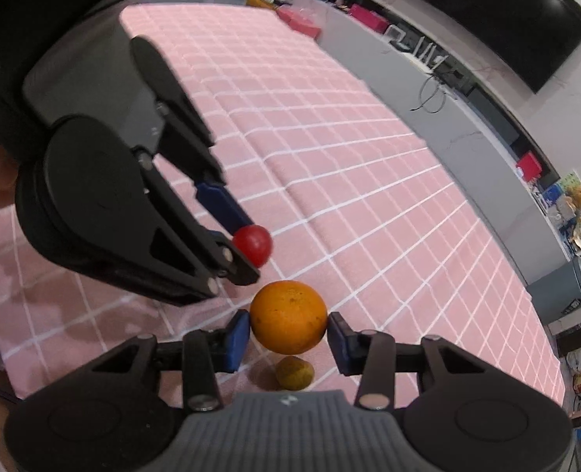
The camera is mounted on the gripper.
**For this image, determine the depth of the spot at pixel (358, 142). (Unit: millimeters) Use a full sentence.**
The camera sees the spot at pixel (358, 142) at a depth of 369 millimeters.

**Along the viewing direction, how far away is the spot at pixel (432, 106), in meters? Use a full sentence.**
The spot at pixel (432, 106) appears at a camera distance of 1.310 meters.

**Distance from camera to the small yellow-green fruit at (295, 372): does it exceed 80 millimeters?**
yep

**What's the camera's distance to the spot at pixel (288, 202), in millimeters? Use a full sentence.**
Relative to the camera, the spot at pixel (288, 202) sits at a depth of 262 millimeters.

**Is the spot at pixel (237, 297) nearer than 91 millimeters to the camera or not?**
nope

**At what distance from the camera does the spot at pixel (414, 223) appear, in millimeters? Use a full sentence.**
The spot at pixel (414, 223) sits 325 millimeters from the camera.

